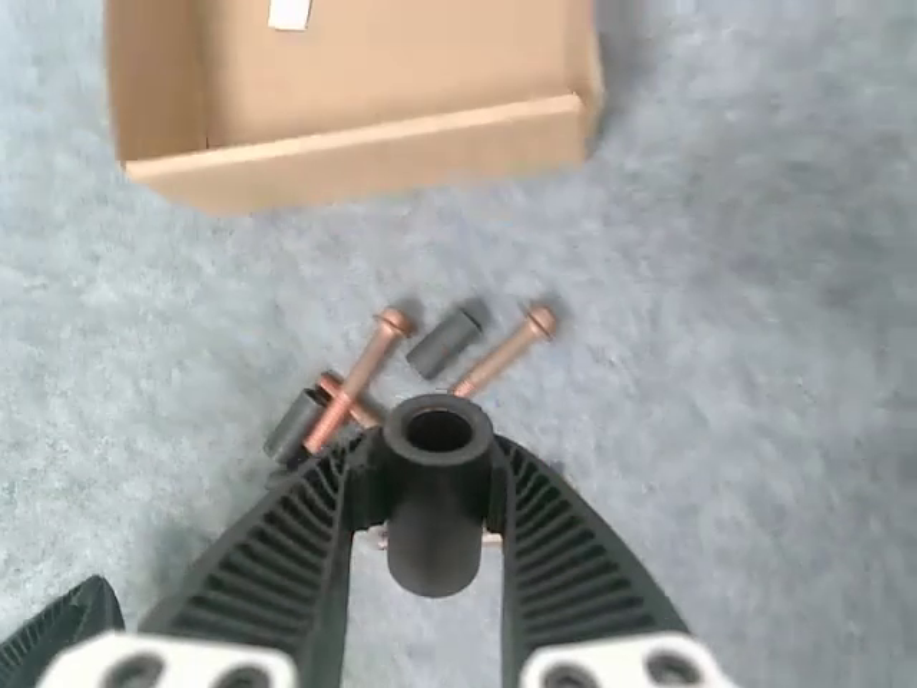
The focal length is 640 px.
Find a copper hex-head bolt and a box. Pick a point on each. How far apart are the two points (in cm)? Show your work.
Copper hex-head bolt: at (396, 326), depth ≈ 29.2 cm
Box: at (239, 115), depth ≈ 32.3 cm
Gap in the image plane ≈ 13.3 cm
Depth gap = 32.3 − 29.2 = 3.1 cm
Total distance = √(gap in the image plane² + depth gap²) = √(13.3² + 3.1²) = 13.7 cm
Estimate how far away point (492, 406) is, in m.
0.299
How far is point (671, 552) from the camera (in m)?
0.284
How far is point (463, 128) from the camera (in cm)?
23.9
